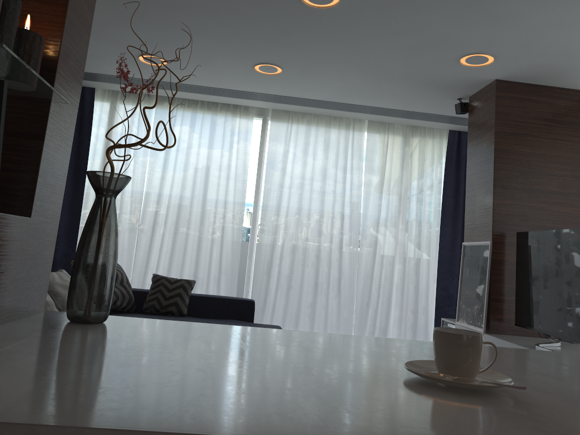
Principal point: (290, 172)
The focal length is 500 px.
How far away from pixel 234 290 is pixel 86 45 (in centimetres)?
435

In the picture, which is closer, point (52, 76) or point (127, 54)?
point (52, 76)

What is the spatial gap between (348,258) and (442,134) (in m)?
1.81

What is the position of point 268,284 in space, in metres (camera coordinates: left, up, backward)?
(0.23, -1.19, -5.32)

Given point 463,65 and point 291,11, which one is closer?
point 291,11

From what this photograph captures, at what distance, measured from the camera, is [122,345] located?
0.91 metres

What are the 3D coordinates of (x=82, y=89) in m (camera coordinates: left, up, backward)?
(2.28, 0.91, -5.50)

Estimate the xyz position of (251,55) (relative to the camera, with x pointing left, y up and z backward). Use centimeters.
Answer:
(32, 97, -414)

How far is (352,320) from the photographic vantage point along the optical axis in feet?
17.7

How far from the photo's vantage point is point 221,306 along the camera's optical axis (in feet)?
15.4

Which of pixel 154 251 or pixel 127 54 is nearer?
pixel 127 54

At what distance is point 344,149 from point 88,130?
2818 mm

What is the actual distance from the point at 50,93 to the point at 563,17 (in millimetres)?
3086

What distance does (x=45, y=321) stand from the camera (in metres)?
1.09

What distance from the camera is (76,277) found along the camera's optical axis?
6.31 metres

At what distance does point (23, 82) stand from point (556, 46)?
3.50 meters

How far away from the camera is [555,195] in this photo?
4057mm

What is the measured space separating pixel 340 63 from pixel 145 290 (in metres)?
2.73

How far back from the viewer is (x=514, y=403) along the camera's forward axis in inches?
29.9

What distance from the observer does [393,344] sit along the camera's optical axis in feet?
4.03

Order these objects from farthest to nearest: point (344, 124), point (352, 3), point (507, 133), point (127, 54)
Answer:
point (344, 124), point (127, 54), point (507, 133), point (352, 3)

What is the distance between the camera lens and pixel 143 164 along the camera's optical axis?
547cm

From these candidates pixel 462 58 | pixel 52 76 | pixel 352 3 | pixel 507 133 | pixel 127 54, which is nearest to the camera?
pixel 52 76
